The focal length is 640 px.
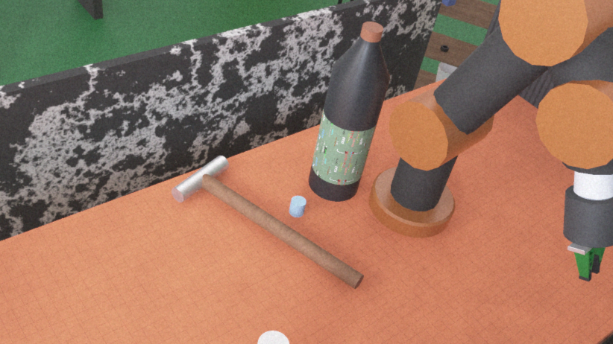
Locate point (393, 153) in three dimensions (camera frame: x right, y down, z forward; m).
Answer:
(0.163, -0.036, 1.207)

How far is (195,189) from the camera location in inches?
40.80

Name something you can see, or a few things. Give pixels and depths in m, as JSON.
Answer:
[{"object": "hammer", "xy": [262, 219], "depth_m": 1.002}, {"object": "bottle", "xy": [350, 117], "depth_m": 0.966}, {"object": "cap", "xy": [297, 206], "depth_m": 1.030}]

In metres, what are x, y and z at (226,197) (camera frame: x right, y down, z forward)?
(-0.128, 0.041, 1.027)

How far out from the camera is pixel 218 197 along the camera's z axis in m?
1.038

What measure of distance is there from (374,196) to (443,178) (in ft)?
0.394

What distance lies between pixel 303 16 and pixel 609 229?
0.715 m

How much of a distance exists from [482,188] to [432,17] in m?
0.555

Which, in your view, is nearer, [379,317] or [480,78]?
[480,78]

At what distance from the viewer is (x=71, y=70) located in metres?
1.038

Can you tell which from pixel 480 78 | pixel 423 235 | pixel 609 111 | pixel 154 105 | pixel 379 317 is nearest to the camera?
pixel 609 111

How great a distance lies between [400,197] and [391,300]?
0.179m

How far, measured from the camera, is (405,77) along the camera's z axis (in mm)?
1643

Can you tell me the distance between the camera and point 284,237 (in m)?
0.987

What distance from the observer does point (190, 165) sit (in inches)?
52.79

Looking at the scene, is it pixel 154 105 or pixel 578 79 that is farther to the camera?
pixel 154 105

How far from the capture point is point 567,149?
0.790 metres

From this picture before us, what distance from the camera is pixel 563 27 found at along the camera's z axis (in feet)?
2.354
